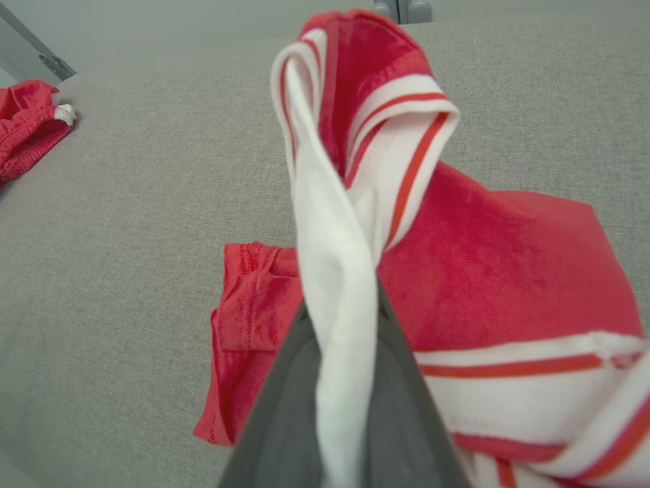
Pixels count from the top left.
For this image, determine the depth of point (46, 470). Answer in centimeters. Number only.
25.7
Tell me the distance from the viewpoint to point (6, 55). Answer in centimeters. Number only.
88.6
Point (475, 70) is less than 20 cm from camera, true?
No.
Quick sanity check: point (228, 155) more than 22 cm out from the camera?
Yes.
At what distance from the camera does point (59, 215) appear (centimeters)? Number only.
35.0
